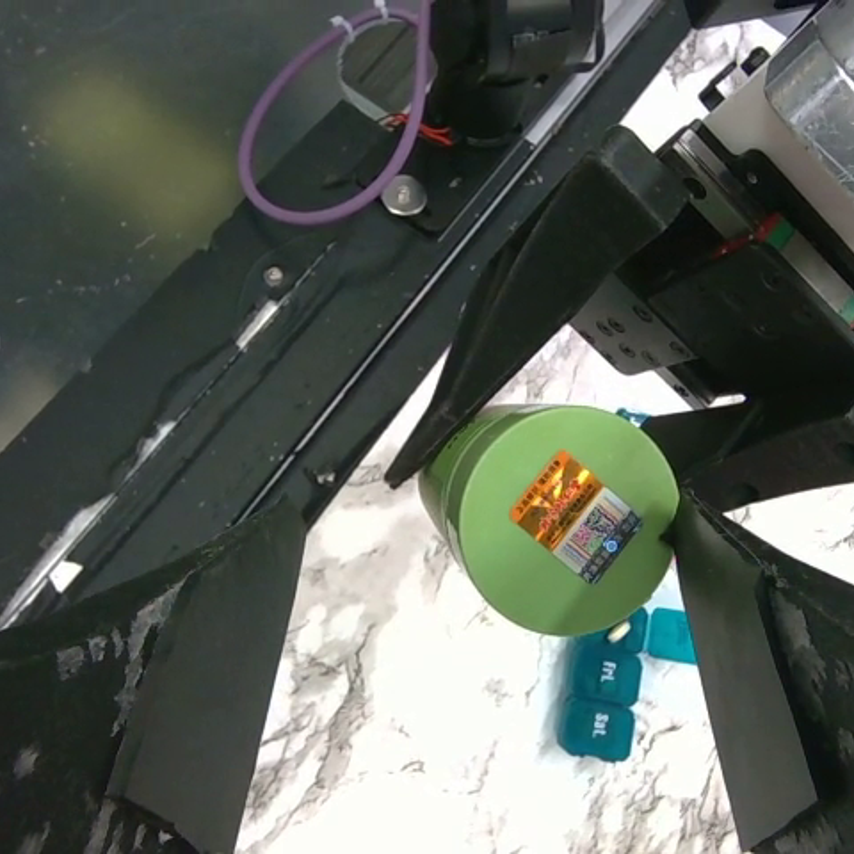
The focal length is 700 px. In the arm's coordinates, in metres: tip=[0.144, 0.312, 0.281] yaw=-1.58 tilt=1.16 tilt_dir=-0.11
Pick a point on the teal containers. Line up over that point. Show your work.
Teal containers: pixel (602, 685)
Where the gripper would land: (485, 523)
Error right in the image ≈ 0.111 m
Error up in the image ≈ -0.052 m
Image right, in the arm's axes = (cos(yaw), sin(yaw)) = (cos(-1.58), sin(-1.58)) = (-0.009, -1.000)
Image up, in the arm's axes = (-sin(yaw), cos(yaw)) = (1.000, -0.009)
Move = error right × image right + error up × image up = 0.111 × (-0.009, -1.000) + (-0.052) × (1.000, -0.009) = (-0.053, -0.111) m
New position = tip + move = (0.144, 0.312) + (-0.053, -0.111) = (0.091, 0.201) m
Distance to move = √((-0.053)² + (-0.111)²) = 0.123 m
Lined up to begin with (within 0.02 m)? 0.123 ≥ 0.02, so no
